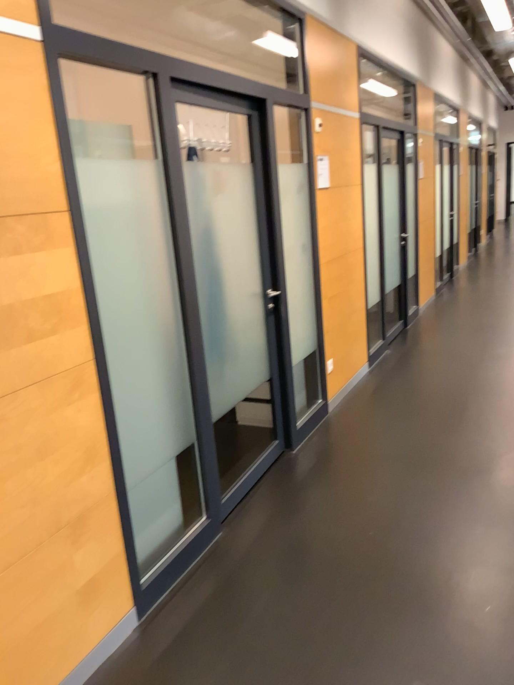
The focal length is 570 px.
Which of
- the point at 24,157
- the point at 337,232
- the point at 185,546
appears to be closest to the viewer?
the point at 24,157

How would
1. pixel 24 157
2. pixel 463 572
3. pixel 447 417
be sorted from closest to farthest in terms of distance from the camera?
pixel 24 157, pixel 463 572, pixel 447 417

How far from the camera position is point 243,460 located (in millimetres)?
3479

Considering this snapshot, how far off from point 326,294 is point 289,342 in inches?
35.8

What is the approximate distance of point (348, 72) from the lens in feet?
14.5

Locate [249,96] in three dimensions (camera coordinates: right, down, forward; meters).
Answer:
(-0.03, -1.22, 2.91)

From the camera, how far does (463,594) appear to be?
220cm

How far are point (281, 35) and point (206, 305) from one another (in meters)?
2.50

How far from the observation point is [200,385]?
8.44ft

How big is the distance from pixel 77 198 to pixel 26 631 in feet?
4.58

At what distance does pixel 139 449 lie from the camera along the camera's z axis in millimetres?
2369

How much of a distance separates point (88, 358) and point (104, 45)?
108 centimetres

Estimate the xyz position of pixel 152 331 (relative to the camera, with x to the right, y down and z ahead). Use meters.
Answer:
(-0.43, -0.01, 2.39)

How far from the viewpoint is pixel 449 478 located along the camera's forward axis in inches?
119

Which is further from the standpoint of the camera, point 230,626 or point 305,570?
point 305,570

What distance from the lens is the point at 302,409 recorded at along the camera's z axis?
3.81 meters

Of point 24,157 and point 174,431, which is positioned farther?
point 174,431

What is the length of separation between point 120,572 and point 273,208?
6.81 ft

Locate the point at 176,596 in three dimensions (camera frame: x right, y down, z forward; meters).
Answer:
(-0.32, 1.07, 2.33)

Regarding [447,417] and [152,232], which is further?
[447,417]

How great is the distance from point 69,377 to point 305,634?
1260 mm

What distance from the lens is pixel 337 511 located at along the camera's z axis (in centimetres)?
285

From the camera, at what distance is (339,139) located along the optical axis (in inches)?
170
